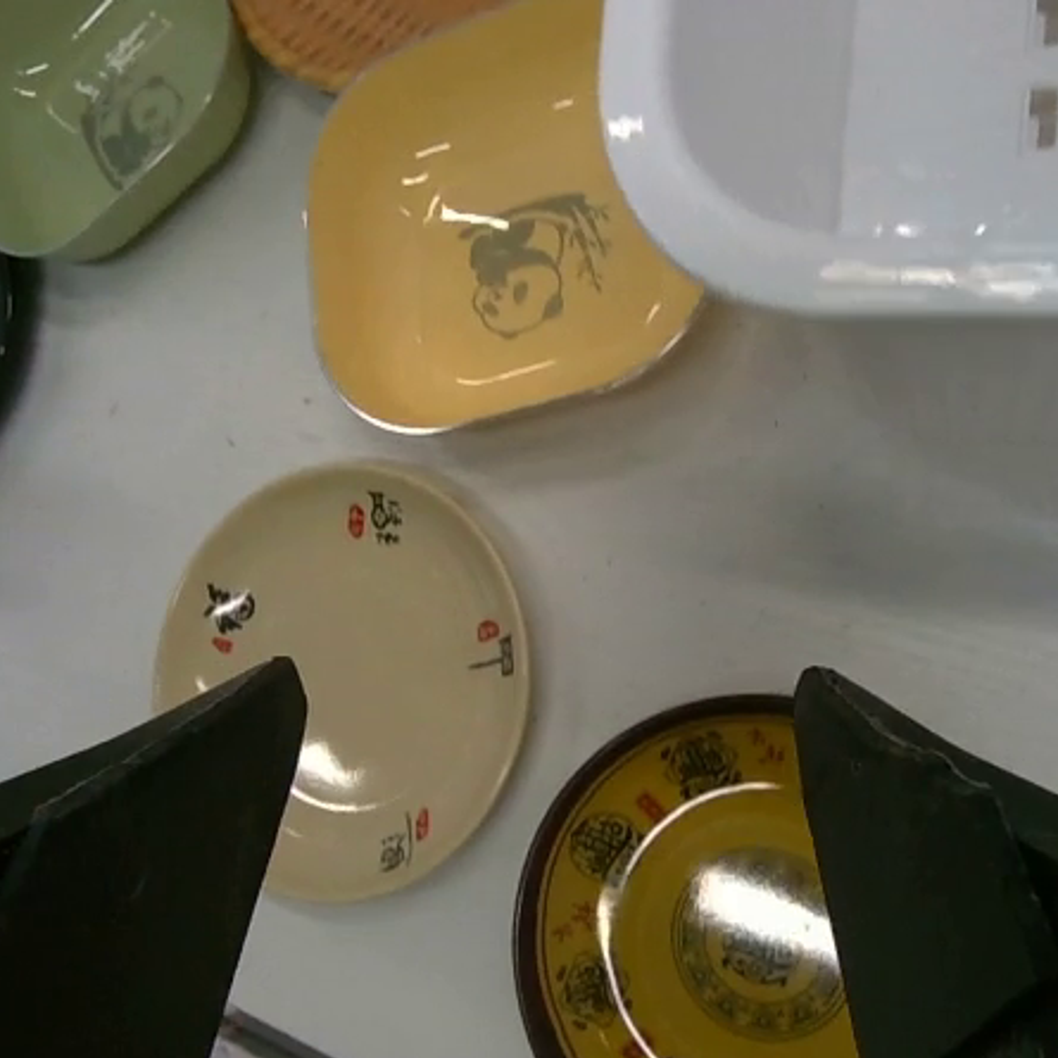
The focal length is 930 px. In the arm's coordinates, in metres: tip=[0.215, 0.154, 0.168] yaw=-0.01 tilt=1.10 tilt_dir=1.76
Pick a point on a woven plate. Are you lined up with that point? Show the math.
Woven plate: at (317, 41)
Going straight down, the gripper lands at: (727, 718)
Error right in the picture ≈ -0.154 m
Error up in the picture ≈ 0.260 m
Picture right, in the arm's axes = (cos(yaw), sin(yaw)) = (cos(-0.01), sin(-0.01)) = (1.000, -0.010)
Picture up, in the arm's axes = (-sin(yaw), cos(yaw)) = (0.010, 1.000)
Move = error right × picture right + error up × picture up = -0.154 × (1.000, -0.010) + 0.260 × (0.010, 1.000) = (-0.151, 0.262) m
Goal = tip + move = (0.215, 0.154) + (-0.151, 0.262) = (0.064, 0.416) m
Distance to move = √((-0.151)² + 0.262²) = 0.302 m
Lined up (within 0.02 m)? 0.302 ≥ 0.02, so no
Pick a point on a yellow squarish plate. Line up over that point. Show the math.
Yellow squarish plate: at (486, 274)
Going straight down, the gripper lands at: (727, 718)
Error right in the picture ≈ -0.088 m
Error up in the picture ≈ 0.160 m
Picture right, in the arm's axes = (cos(yaw), sin(yaw)) = (cos(-0.01), sin(-0.01)) = (1.000, -0.010)
Picture up, in the arm's axes = (-sin(yaw), cos(yaw)) = (0.010, 1.000)
Move = error right × picture right + error up × picture up = -0.088 × (1.000, -0.010) + 0.160 × (0.010, 1.000) = (-0.086, 0.161) m
Goal = tip + move = (0.215, 0.154) + (-0.086, 0.161) = (0.129, 0.315) m
Distance to move = √((-0.086)² + 0.161²) = 0.183 m
Lined up already (within 0.02 m)? 0.183 ≥ 0.02, so no
